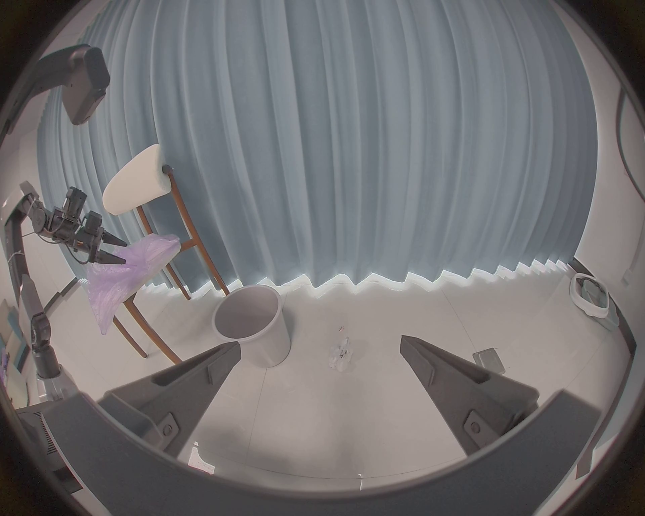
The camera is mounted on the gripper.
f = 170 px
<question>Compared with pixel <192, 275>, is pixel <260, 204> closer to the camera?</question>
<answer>yes</answer>
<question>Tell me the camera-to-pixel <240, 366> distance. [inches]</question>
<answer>21.9</answer>
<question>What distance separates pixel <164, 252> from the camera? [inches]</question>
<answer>18.1</answer>
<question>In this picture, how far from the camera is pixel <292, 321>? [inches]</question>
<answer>28.7</answer>
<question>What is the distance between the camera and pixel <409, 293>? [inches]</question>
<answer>31.7</answer>
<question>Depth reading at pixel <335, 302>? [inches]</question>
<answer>31.7</answer>
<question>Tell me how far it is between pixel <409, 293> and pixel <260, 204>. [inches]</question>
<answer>31.4</answer>
